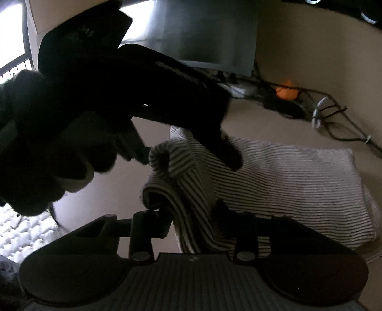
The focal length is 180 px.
Where along the depth axis is the surface at column 250, row 36, counting from the camera (m)? Number only.
0.290

Where along the depth axis is the monitor near column 208, row 36, counting from the camera (m)? Number only.
0.357

Where along the depth axis is the surface at column 341, row 99, counting from the camera (m)? Number only.
0.298

